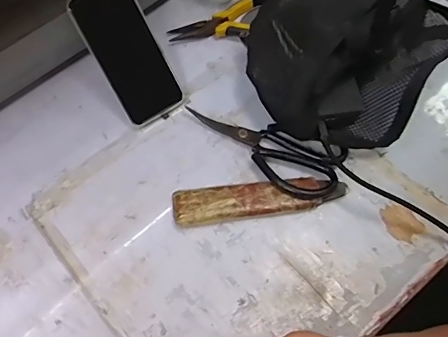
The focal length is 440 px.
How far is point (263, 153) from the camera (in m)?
0.492
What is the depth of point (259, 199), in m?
0.467
